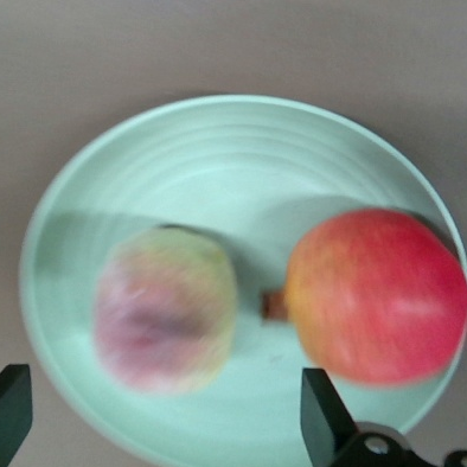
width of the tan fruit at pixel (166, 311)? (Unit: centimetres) 7 centimeters.
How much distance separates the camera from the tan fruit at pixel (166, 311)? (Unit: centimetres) 20 centimeters.
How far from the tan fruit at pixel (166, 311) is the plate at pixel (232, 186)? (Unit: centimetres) 7 centimeters.
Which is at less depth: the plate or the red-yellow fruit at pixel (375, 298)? The red-yellow fruit.
